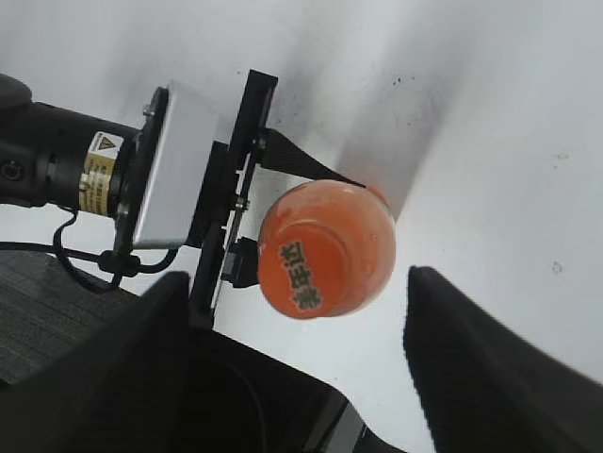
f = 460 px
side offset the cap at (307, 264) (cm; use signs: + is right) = 0.3
